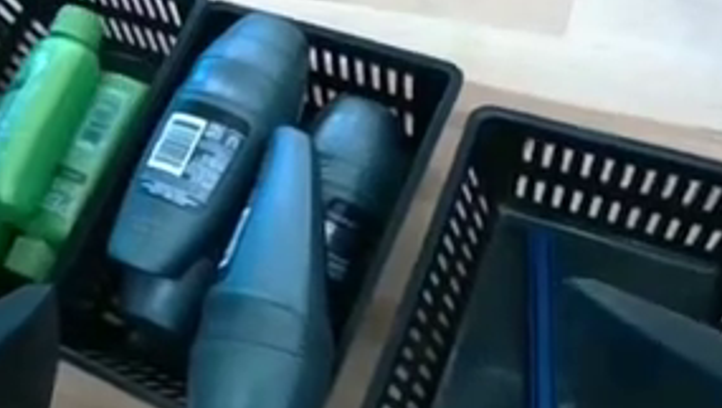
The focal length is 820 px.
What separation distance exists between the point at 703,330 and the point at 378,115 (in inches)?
9.37

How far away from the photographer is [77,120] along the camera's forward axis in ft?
1.12

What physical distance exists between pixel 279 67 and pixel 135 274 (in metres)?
0.10

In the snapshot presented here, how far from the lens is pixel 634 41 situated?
0.37 meters

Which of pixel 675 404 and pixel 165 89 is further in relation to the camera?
pixel 165 89

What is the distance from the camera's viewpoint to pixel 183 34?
0.33 m

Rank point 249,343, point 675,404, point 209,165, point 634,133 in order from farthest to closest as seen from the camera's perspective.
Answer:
point 634,133, point 209,165, point 249,343, point 675,404

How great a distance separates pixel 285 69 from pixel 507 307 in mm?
125

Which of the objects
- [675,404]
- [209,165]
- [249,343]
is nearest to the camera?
[675,404]

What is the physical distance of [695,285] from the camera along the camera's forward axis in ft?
1.06

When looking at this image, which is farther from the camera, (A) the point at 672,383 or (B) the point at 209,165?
(B) the point at 209,165

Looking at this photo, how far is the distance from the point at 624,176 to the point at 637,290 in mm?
48

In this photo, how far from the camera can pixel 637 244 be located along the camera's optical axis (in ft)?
1.09

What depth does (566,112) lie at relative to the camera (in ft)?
1.18

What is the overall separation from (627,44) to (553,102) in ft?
0.14

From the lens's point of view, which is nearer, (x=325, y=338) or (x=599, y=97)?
(x=325, y=338)

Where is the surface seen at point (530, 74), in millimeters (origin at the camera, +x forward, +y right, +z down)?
(369, 71, -56)

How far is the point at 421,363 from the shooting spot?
30.5cm

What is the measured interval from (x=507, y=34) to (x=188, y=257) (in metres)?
0.18

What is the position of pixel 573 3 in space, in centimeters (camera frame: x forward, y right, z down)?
(38.0, 9.2, -8.9)

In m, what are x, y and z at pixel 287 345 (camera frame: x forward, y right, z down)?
(0.244, -0.022, 0.042)

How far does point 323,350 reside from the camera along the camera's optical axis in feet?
0.83

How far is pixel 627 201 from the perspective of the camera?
0.32 meters
